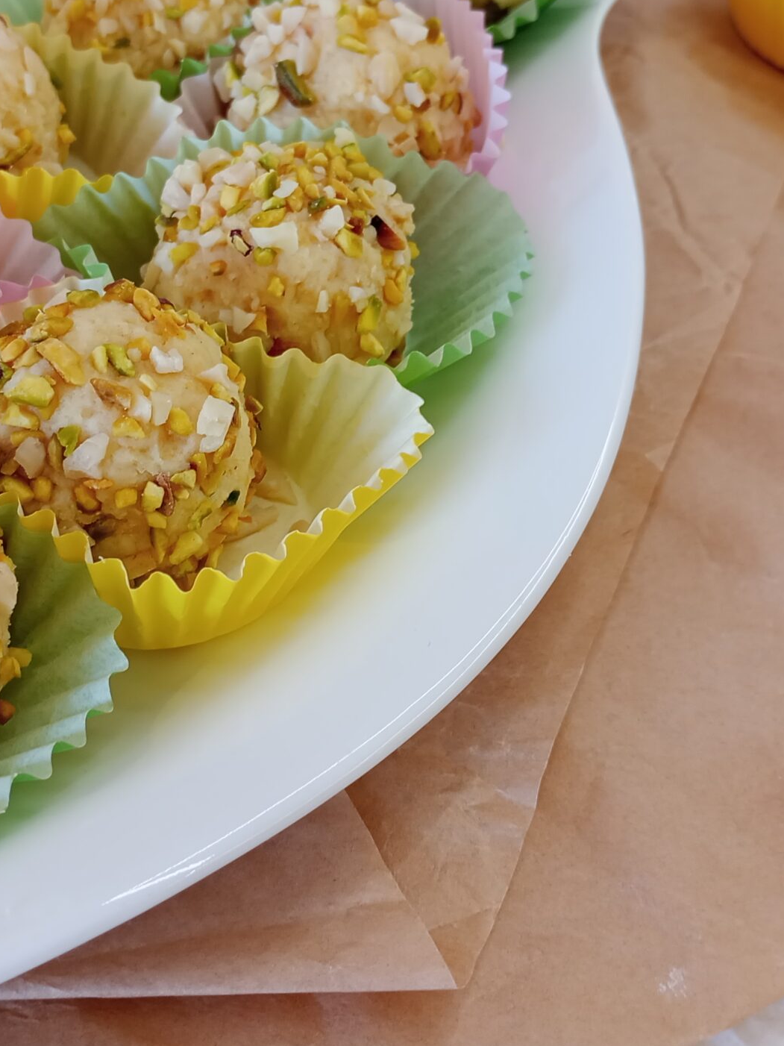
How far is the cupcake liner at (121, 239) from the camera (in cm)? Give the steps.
Edges: (79, 188), (495, 330)
Physical size ≈ 6.3 cm
Size in pixels = √((495 − 79)² + (330 − 188)²) = 440 px
Focal length ≈ 1540 px
Distance = focal length × physical size ÷ size in pixels = 1540 × 6.3 ÷ 440 = 22.1 cm
